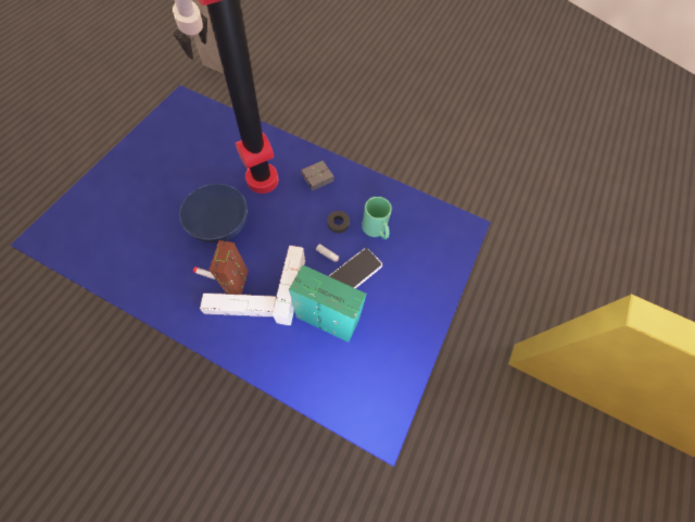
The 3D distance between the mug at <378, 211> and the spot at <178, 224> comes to sixty centimetres.
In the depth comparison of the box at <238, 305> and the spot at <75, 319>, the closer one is the box at <238, 305>.
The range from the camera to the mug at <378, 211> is one hundred eight centimetres.
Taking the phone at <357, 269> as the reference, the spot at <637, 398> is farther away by thirty-six centimetres.
